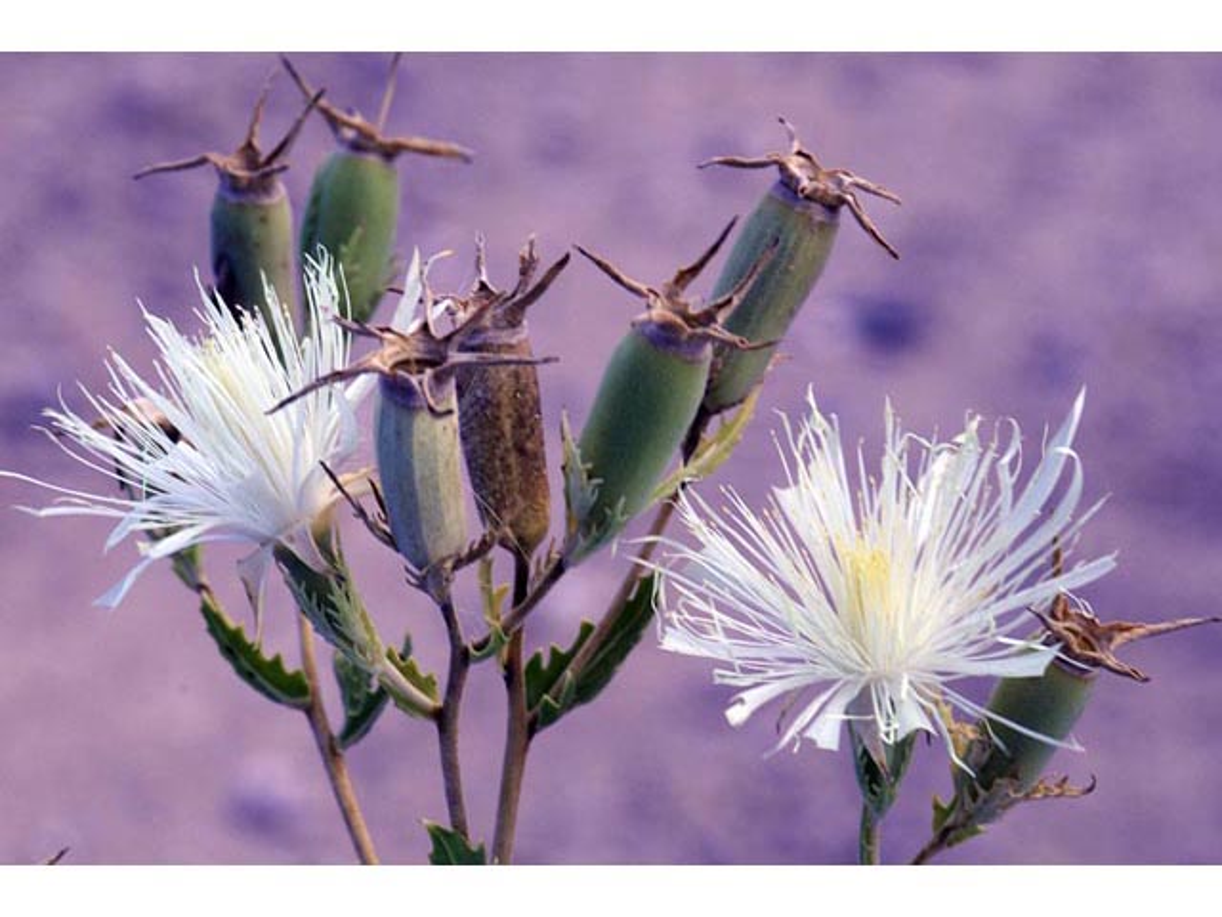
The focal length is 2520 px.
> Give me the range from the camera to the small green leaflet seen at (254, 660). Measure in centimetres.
41.7 centimeters
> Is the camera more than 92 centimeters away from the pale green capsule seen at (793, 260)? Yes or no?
no
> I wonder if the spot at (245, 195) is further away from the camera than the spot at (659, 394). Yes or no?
yes
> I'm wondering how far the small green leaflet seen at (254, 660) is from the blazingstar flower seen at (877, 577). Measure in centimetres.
10.5 centimeters
